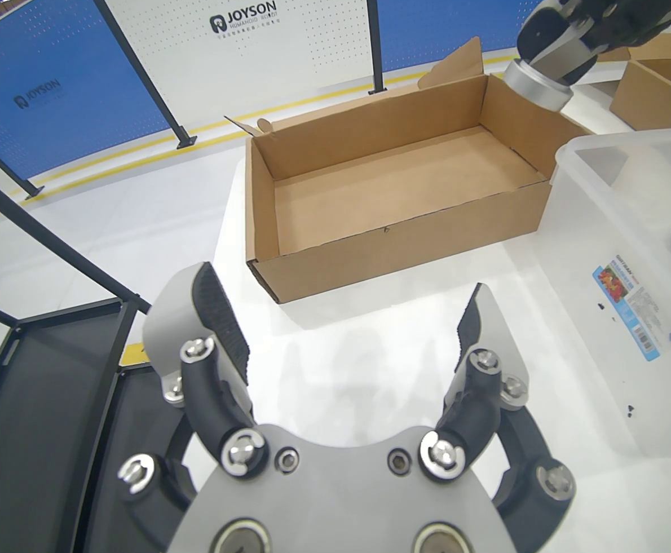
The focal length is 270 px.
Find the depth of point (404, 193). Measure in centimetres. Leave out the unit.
32.2
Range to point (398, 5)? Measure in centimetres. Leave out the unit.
133.1
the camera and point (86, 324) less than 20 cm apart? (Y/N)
N
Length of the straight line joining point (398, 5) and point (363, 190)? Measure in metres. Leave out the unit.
1.684
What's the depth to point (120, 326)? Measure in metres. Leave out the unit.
0.516
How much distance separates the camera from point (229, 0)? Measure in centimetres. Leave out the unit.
122.1
